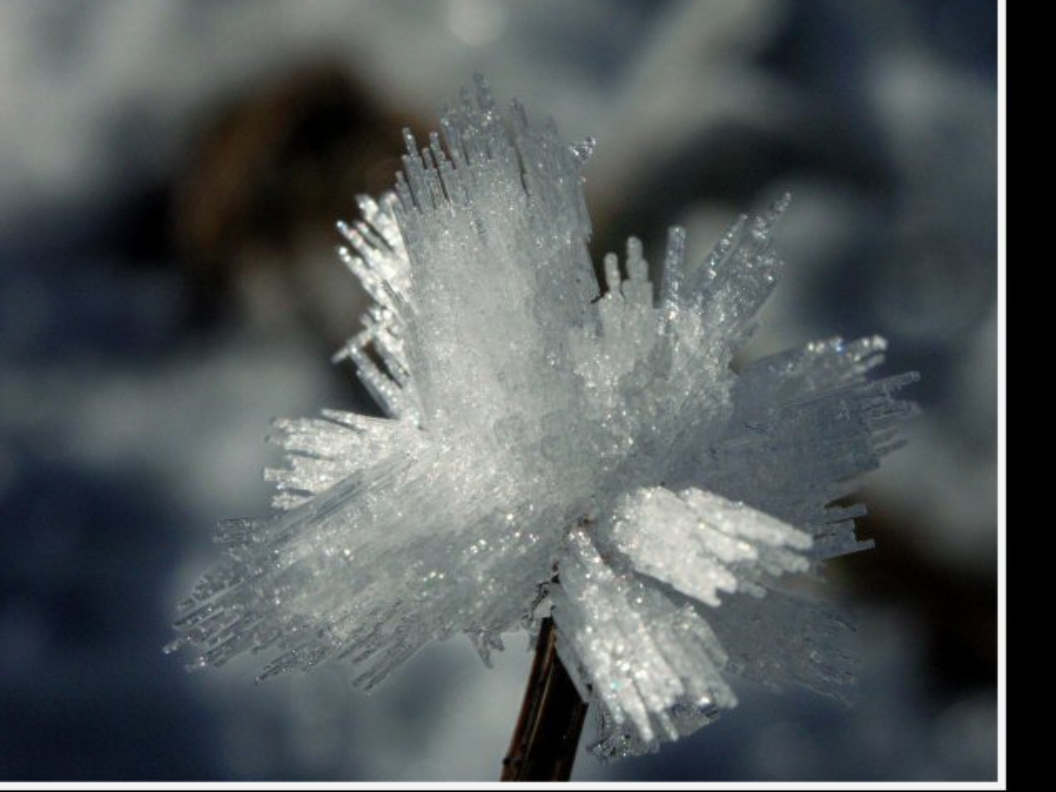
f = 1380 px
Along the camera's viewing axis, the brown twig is 7.5 centimetres out.
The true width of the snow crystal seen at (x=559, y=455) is 3.4 centimetres.
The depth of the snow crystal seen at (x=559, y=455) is 7.4 centimetres.
